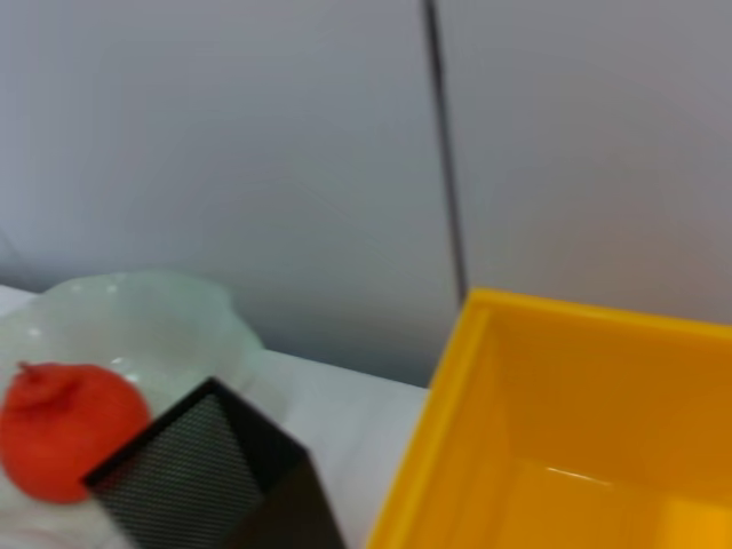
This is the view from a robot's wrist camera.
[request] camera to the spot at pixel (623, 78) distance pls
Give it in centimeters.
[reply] About 29 centimeters
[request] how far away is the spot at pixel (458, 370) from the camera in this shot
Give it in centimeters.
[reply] About 30 centimeters
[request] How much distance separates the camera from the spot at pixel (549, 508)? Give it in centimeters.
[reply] About 36 centimeters
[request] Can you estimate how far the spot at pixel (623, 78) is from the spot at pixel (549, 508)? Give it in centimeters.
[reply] About 21 centimeters
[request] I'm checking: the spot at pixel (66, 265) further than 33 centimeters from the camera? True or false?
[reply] True
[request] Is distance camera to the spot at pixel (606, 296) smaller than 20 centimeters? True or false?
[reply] False
